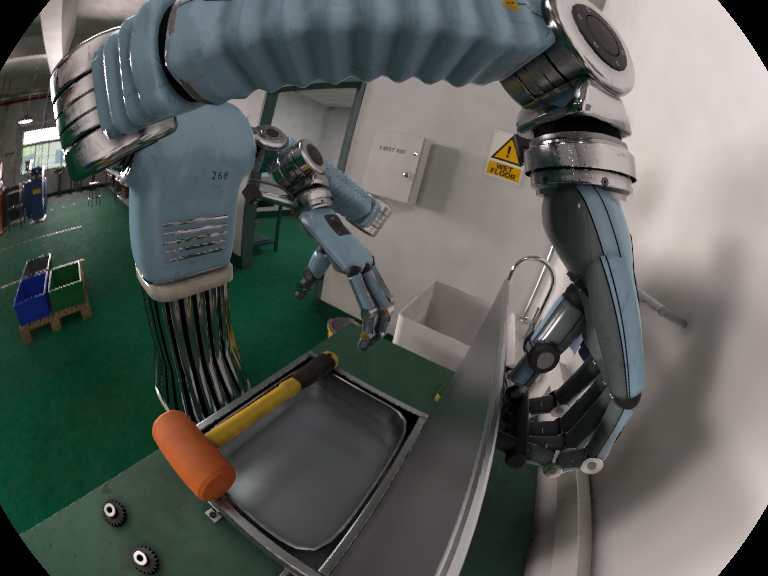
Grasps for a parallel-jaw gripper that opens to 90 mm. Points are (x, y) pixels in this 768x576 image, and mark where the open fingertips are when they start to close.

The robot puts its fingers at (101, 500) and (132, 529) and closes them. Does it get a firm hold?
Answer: Yes

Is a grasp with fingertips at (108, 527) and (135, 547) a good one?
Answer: No

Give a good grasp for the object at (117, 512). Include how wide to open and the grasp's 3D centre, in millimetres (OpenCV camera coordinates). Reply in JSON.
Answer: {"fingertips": [[109, 530], [123, 498]], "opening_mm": 76, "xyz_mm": [-446, 377, 150]}

